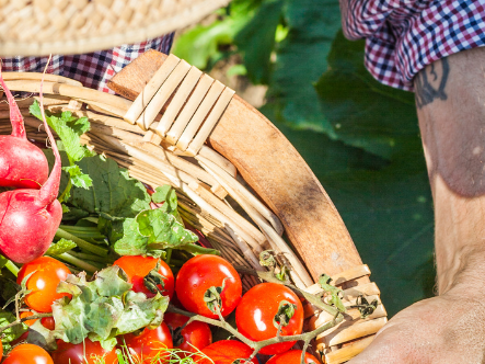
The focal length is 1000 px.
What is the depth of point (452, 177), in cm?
61.3
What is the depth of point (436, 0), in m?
0.612
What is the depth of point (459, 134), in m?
0.614
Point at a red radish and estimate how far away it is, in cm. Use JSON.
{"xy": [27, 213], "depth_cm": 52.9}
